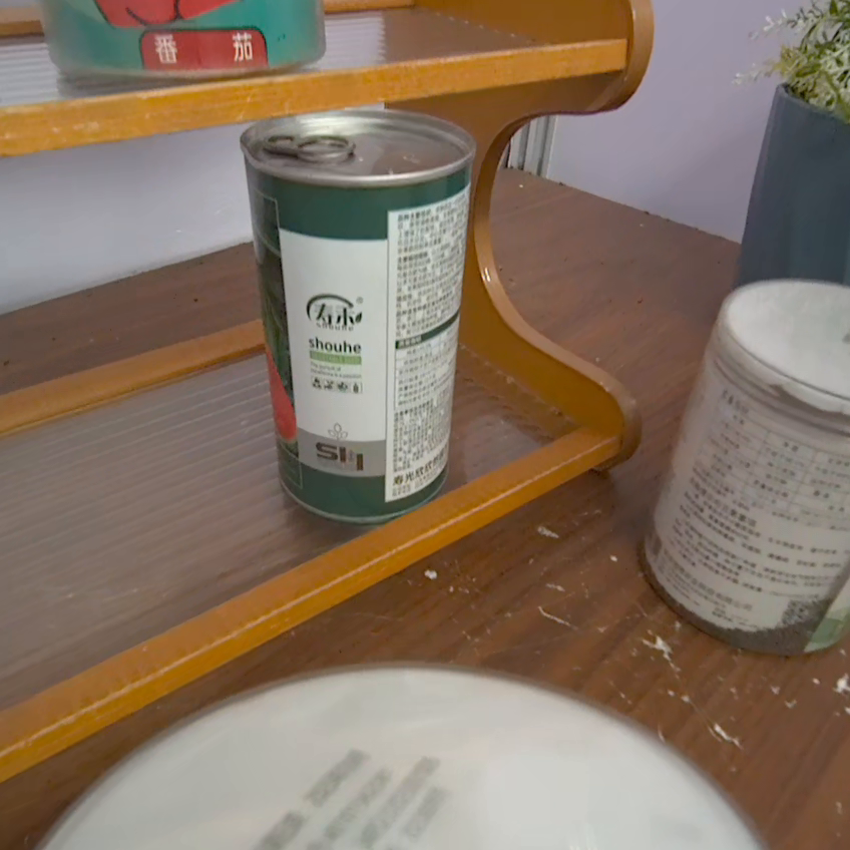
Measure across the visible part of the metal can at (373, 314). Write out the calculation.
Real size ≈ 6.7 cm
Endpoints: (264, 327), (461, 304)
Size in the image = √((461 - 264)² + (327 - 304)²) = 198 px
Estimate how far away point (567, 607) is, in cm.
25.9
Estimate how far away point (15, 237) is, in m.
0.421
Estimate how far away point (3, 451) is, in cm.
30.7
